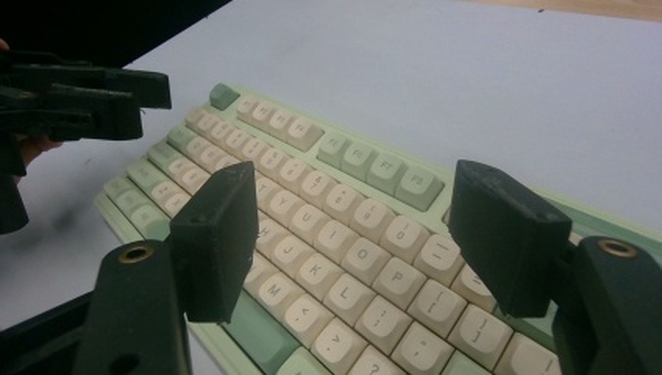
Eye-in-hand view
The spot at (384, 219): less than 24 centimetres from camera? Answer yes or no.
Yes.
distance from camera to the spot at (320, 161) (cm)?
20.6 centimetres.
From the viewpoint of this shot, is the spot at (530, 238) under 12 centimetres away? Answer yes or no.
Yes.
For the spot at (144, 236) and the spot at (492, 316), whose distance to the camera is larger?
The spot at (144, 236).
